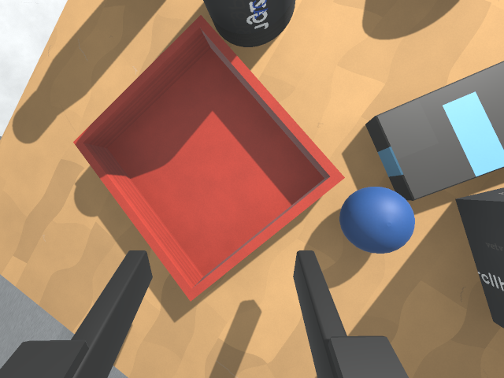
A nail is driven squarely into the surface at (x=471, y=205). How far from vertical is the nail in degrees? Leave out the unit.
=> 90
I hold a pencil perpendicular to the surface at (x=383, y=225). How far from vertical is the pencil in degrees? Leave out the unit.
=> 8
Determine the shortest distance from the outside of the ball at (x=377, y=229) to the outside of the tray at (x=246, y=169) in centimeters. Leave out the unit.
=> 1
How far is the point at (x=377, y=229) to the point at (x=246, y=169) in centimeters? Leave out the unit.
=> 9
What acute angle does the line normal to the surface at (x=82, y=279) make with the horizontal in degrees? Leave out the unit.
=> 90
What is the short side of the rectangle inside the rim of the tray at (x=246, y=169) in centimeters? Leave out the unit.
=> 11
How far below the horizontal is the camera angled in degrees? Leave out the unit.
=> 81
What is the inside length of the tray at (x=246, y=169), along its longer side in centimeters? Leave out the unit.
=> 13
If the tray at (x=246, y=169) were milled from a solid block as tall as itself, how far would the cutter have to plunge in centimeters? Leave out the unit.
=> 2
